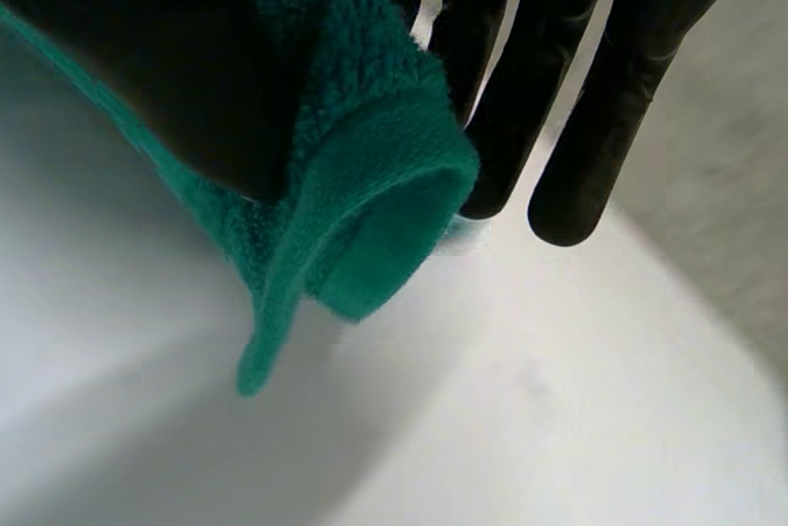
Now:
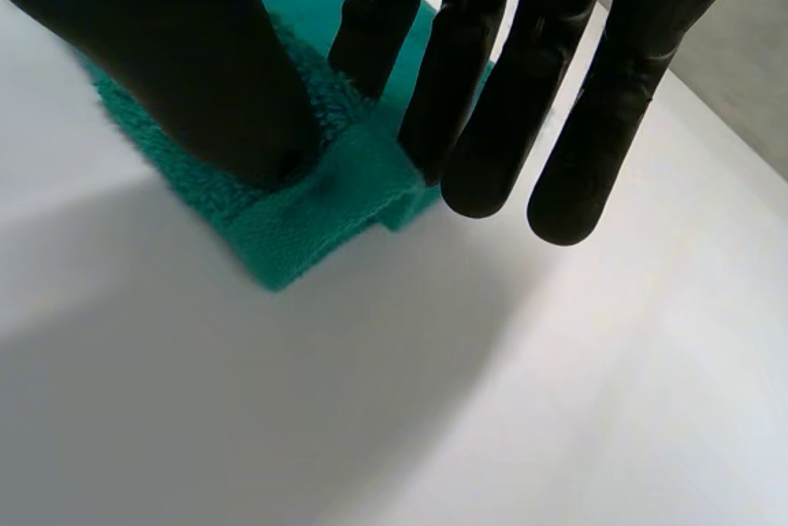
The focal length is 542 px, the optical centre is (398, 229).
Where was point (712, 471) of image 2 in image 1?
out of view
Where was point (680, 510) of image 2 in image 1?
out of view
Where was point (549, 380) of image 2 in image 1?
out of view
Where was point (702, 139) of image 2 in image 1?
[677, 338]
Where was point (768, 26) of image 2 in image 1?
[732, 214]
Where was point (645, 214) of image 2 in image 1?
[634, 507]
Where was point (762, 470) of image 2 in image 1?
out of view
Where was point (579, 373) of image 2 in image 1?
out of view
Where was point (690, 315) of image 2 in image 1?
out of view
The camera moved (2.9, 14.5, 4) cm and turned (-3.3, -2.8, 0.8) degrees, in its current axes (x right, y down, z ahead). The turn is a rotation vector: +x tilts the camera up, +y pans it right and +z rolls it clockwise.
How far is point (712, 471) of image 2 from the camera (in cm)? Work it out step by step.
Same point in image 1: out of view, so can't triangulate
Depth ≈ 17.8 cm
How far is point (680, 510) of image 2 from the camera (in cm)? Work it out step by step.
Same point in image 1: out of view, so can't triangulate
Depth ≈ 16.4 cm
